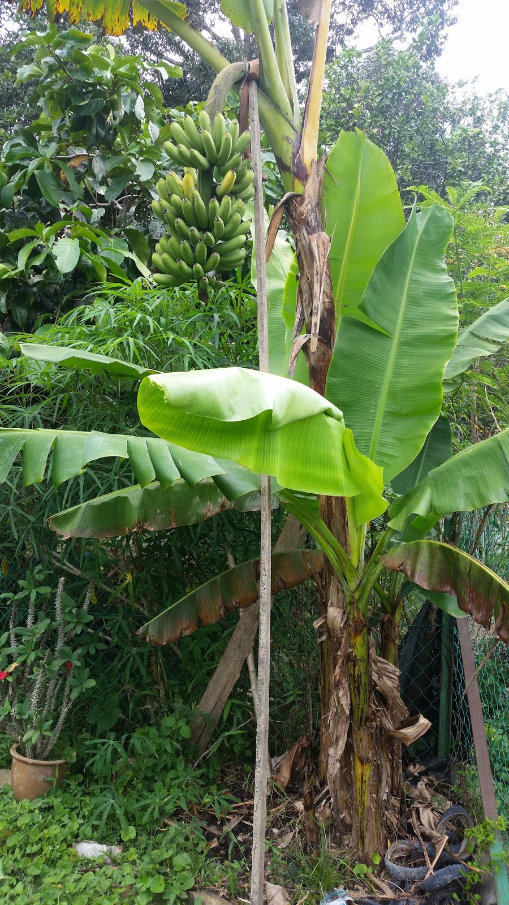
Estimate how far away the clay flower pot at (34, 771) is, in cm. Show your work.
Endpoints: (18, 745), (18, 800)
True size ≈ 24.9 cm
Apparent size = 800 - 745 = 55 px
Focal length ≈ 560 px
Distance = focal length × true size / apparent size = 560 × 24.9 / 55 = 253.5 cm
